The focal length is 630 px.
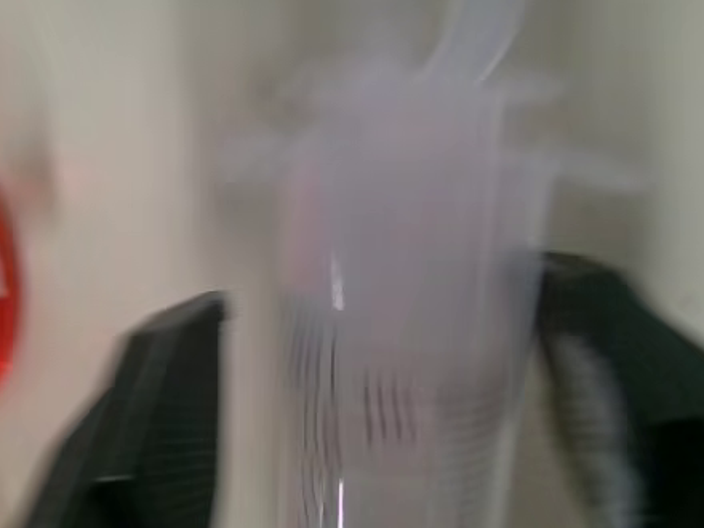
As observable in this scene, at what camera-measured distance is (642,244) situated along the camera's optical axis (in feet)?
0.33

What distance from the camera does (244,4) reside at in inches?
4.73

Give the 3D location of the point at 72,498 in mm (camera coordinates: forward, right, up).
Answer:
(62, -28, -23)

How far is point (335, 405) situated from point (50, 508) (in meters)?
0.05

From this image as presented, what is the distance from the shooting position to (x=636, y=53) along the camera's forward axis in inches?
3.77

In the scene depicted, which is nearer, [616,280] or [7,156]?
[616,280]

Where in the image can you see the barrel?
(407, 356)

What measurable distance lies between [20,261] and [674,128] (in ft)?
0.48

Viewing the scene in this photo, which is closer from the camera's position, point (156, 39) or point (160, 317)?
point (160, 317)

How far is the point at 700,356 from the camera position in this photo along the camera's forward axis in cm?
7.4

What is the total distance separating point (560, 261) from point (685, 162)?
0.03 meters

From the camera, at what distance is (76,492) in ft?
0.20

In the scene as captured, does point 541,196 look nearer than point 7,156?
Yes

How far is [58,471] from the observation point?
6.4cm

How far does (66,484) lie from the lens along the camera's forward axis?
63 millimetres

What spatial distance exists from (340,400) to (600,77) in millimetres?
63

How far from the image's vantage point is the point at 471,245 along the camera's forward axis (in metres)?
0.09

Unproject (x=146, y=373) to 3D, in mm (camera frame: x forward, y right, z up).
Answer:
(75, -25, -13)
